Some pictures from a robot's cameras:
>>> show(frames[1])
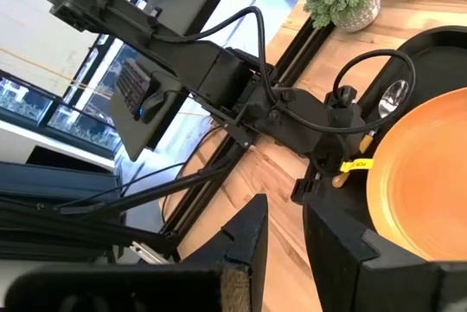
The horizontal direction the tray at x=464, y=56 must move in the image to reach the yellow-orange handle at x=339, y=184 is left.
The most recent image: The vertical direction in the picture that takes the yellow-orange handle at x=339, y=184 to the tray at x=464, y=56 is up.
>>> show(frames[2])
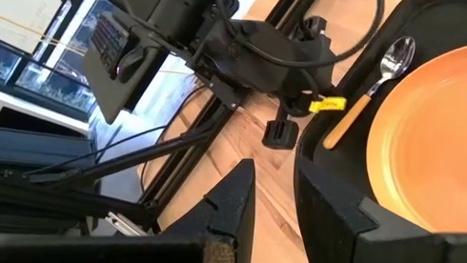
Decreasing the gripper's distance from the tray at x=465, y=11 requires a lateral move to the right.
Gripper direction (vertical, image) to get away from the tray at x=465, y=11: down.
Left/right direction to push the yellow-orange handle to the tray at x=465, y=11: right.
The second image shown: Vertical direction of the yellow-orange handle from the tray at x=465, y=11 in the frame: down
